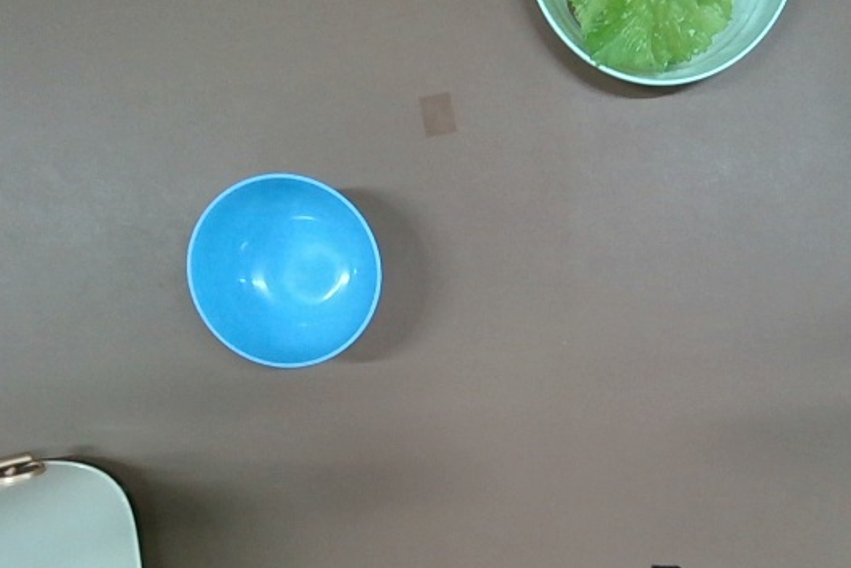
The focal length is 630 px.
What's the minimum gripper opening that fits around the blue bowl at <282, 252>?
I'd estimate 13.1 cm.
